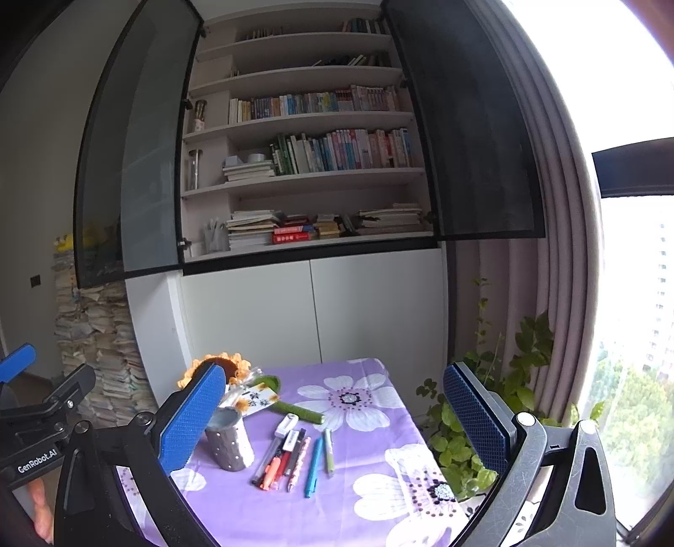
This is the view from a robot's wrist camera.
In camera coordinates, the point at (357, 96) has a depth of 97 cm.
From the look of it, the point at (367, 352) is 98 cm from the camera.
Looking through the camera, the point at (292, 376) is about 69 cm away.
The segment joining the point at (219, 205) and the point at (357, 96) has a length of 80 cm.
